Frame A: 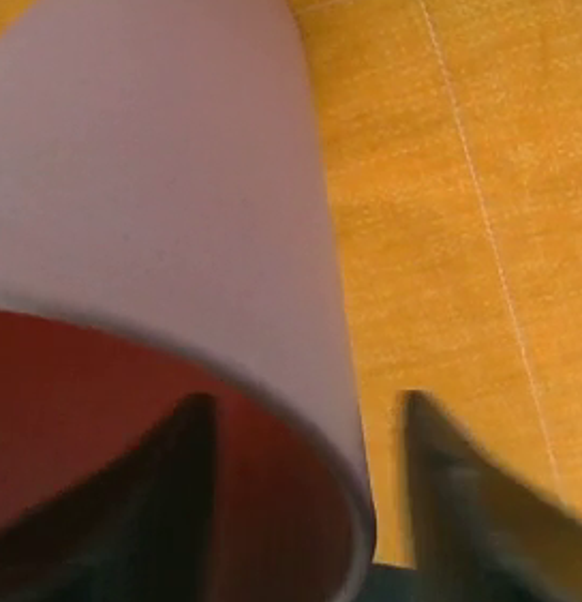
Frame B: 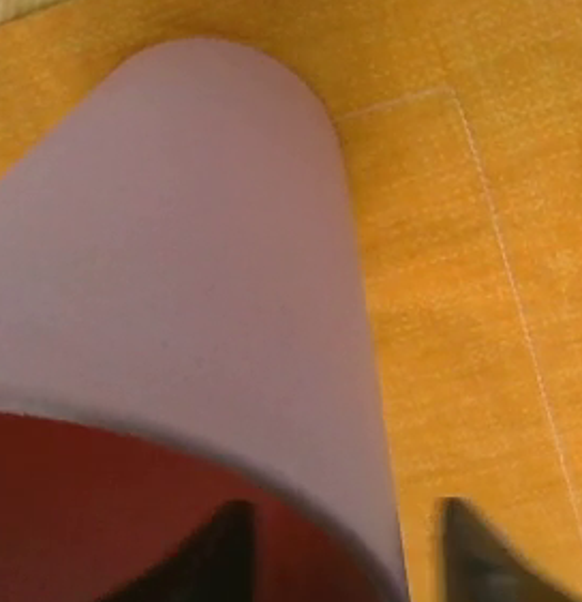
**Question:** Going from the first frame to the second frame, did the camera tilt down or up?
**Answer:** up

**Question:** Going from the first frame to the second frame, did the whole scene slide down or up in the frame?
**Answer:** down

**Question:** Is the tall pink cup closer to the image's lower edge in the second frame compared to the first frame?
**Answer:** yes

